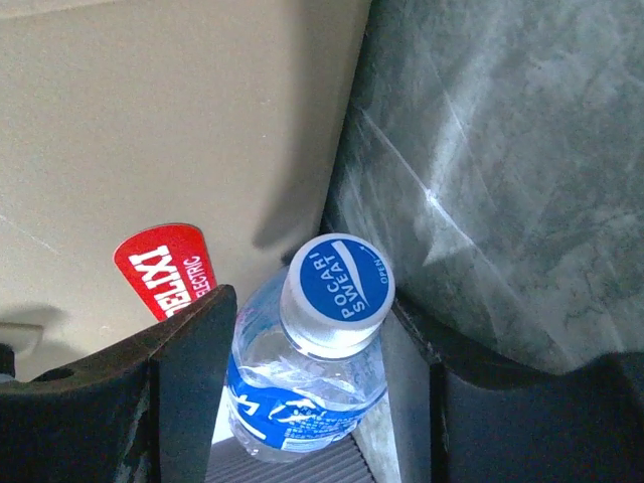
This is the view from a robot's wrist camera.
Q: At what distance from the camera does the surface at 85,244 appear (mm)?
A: Its depth is about 109 mm.
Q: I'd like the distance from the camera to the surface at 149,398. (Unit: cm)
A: Around 7.9 cm.
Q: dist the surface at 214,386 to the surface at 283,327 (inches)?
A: Best guess: 1.0 in.
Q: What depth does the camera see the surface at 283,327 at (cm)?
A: 12.8 cm or so.
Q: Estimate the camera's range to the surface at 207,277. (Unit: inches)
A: The camera is 6.2 in from the surface at 207,277.
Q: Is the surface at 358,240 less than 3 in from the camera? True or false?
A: false
